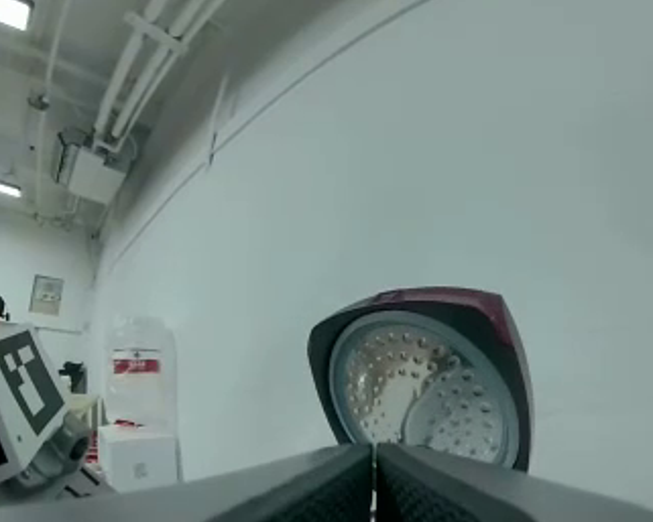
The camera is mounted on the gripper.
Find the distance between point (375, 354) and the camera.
~296 mm.

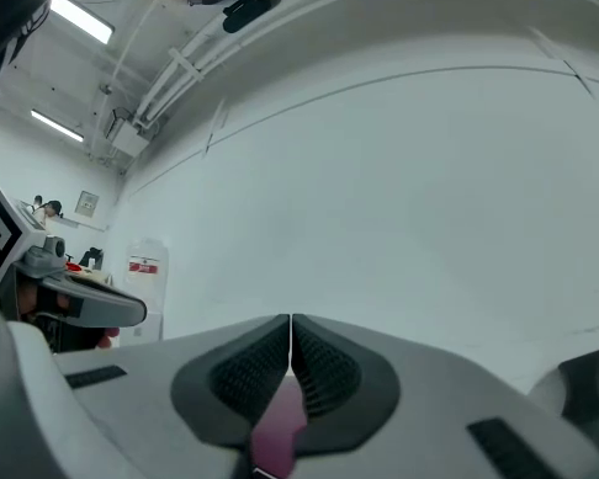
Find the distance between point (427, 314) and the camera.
~450 mm.

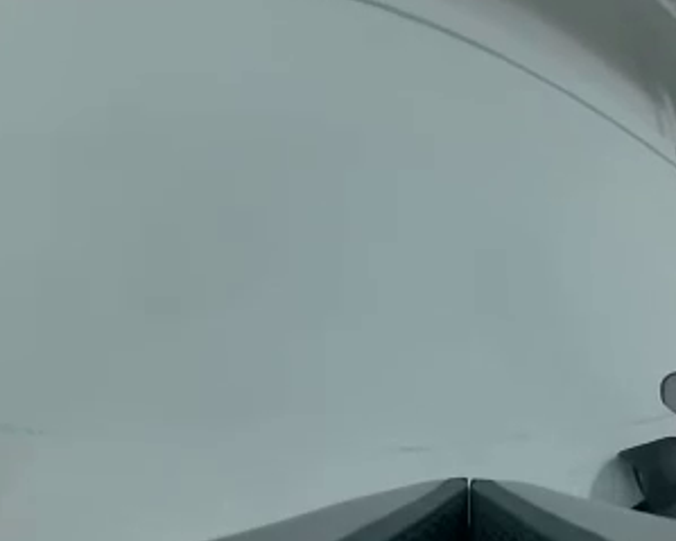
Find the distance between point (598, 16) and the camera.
~1229 mm.

